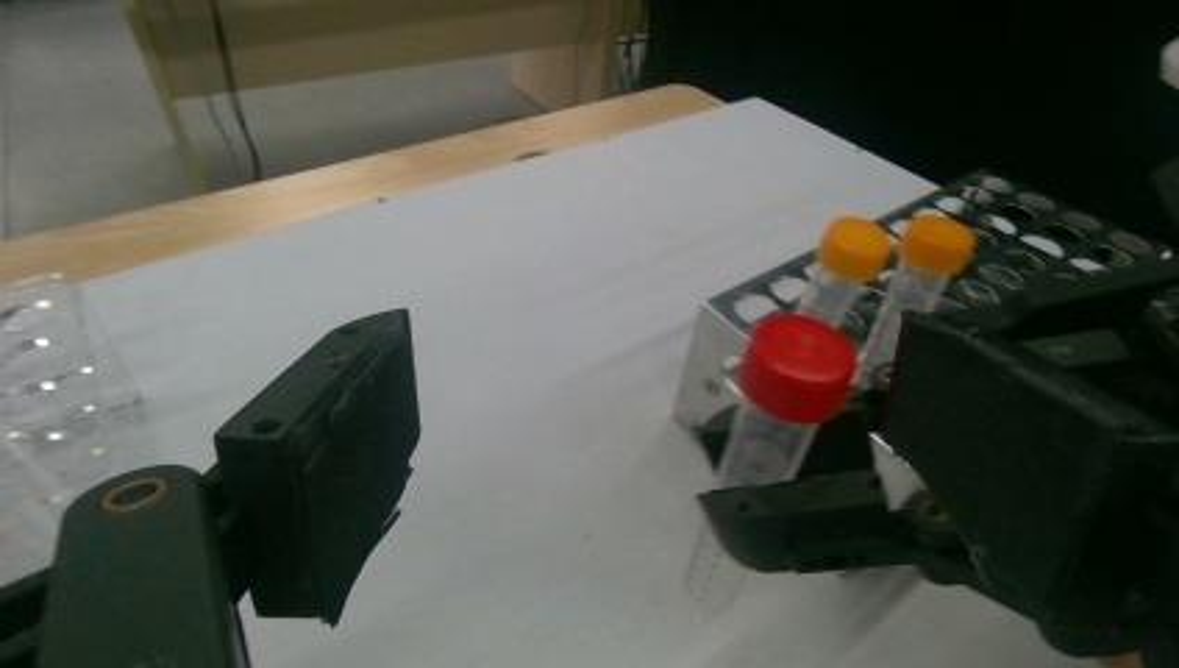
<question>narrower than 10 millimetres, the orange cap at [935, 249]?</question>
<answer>no</answer>
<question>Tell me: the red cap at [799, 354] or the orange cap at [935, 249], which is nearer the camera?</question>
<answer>The closer one is the red cap.</answer>
